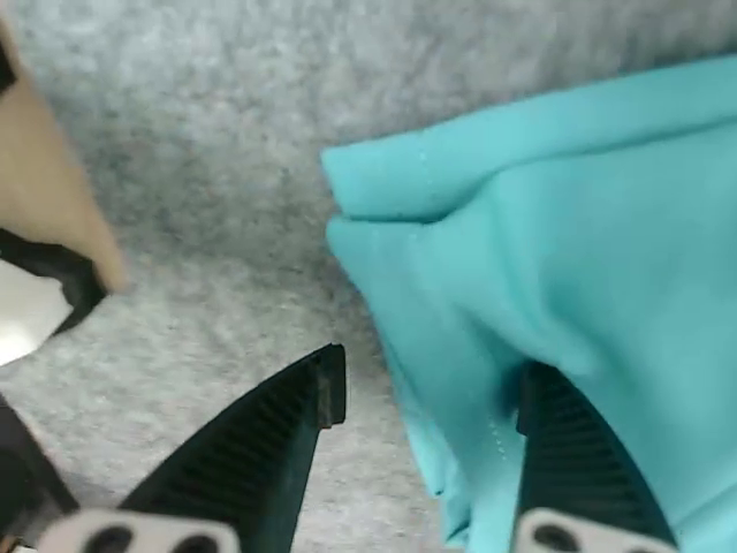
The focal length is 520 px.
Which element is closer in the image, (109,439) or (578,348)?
(578,348)

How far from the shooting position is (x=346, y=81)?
0.083 m

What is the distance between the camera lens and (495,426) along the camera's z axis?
4.90 inches

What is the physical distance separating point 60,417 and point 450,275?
0.444ft

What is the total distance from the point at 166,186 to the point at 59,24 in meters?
0.030

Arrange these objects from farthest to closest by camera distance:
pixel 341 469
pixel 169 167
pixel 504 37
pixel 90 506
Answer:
1. pixel 90 506
2. pixel 341 469
3. pixel 169 167
4. pixel 504 37

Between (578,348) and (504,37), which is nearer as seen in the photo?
(504,37)

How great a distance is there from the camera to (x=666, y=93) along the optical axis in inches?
3.09

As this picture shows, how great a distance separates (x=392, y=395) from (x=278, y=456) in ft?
0.153

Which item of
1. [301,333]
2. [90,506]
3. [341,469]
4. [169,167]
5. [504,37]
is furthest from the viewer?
[90,506]

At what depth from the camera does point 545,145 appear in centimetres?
8.6

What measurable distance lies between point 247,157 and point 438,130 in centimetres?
3.5

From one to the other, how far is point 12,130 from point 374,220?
6.9 centimetres

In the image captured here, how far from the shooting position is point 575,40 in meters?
0.076

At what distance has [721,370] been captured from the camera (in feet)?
0.363

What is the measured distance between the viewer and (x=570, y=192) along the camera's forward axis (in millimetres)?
91

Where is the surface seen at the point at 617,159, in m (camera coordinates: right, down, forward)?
(0.039, -0.019, 0.086)

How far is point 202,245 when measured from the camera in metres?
0.109

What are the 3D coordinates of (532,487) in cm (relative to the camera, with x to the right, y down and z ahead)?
(2.4, 3.4, 8.4)

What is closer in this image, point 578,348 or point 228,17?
point 228,17

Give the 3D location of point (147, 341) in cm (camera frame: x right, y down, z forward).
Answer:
(-5.9, 1.6, 13.2)

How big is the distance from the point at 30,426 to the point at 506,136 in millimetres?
173

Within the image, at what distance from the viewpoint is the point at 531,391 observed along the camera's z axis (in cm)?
10.8
